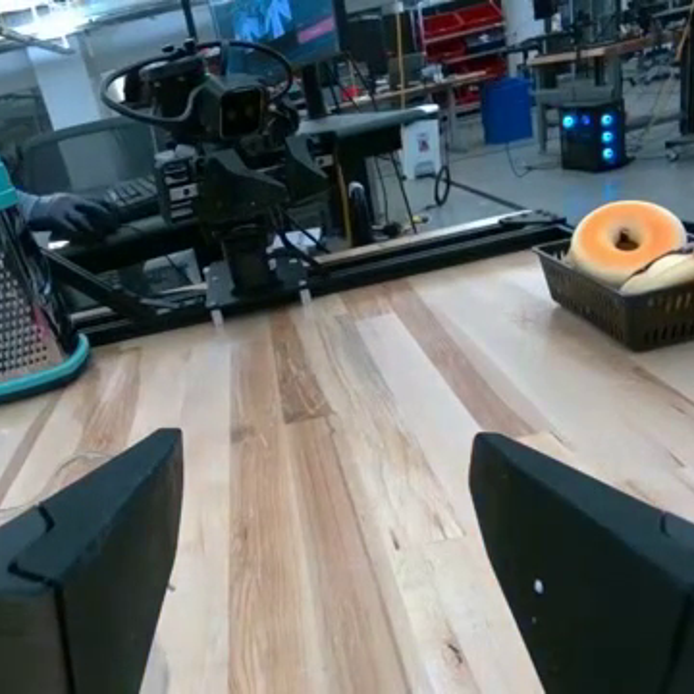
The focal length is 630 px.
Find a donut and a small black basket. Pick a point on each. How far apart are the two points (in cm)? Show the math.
Donut: pixel (631, 230), depth ≈ 50.3 cm
Small black basket: pixel (666, 317), depth ≈ 47.0 cm
Offset across the image ≈ 7.2 cm
Depth offset = 50.3 - 47.0 = 3.3 cm
Total distance = √(offset across the image² + depth offset²) = √(7.2² + 3.3²) = 7.9 cm
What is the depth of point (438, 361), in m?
0.536
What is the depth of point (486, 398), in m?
0.463
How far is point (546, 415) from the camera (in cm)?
42.5
